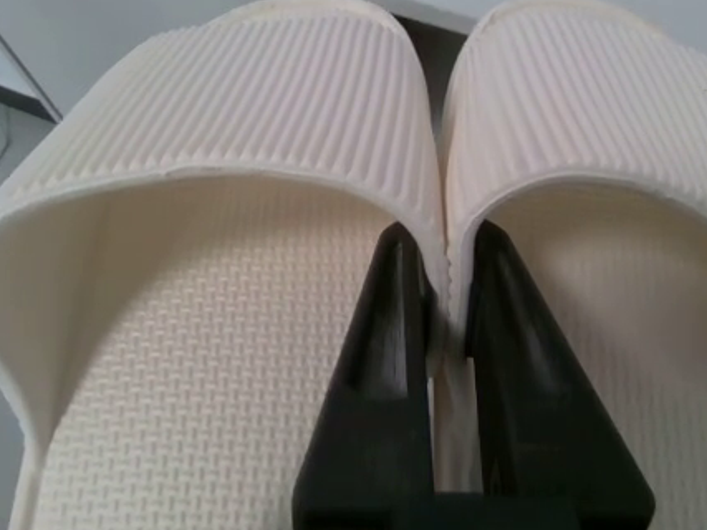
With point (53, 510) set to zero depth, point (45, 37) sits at 0.315 metres.
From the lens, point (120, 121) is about 0.127 metres away.
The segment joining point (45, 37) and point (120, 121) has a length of 0.389 metres.
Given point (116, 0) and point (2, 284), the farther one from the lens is point (116, 0).
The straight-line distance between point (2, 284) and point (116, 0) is 0.314 metres.
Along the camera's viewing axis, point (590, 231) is 0.141 metres out.
